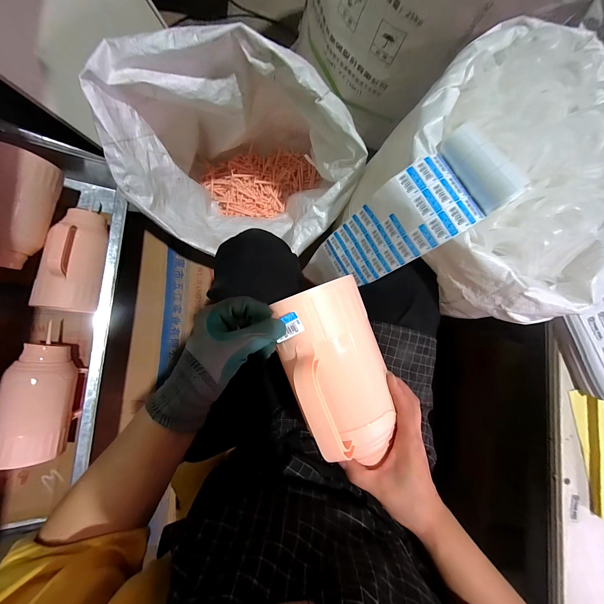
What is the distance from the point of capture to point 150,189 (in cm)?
63.3

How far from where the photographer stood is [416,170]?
13.80 inches

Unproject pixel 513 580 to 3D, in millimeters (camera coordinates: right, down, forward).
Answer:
(508, 669, 640)

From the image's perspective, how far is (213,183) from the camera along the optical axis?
1033 mm

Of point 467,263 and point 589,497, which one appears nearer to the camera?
point 467,263

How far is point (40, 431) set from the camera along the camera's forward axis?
0.593m

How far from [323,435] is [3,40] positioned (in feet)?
3.094

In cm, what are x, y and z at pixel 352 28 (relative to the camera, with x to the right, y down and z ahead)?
(12.1, -66.0, 64.3)

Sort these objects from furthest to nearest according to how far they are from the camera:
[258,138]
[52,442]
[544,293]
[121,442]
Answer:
[258,138]
[52,442]
[544,293]
[121,442]

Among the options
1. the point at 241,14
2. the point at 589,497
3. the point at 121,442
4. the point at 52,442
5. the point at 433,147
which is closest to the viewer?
the point at 121,442

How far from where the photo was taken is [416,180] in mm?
350

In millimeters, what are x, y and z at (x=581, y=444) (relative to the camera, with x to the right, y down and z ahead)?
(445, 227, 424)

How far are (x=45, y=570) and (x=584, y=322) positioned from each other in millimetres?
697

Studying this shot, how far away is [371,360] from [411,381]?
0.136m

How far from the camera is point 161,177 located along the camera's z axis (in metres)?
0.670

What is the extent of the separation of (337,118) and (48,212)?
0.690 m

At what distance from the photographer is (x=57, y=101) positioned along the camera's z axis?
64.2 centimetres

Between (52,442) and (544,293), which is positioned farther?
(52,442)

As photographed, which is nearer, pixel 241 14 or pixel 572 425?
pixel 572 425

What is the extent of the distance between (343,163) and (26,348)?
0.855m

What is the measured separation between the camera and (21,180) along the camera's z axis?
1.846 feet

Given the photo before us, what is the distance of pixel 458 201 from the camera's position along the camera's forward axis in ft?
1.130

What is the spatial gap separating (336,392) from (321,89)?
2.013 feet
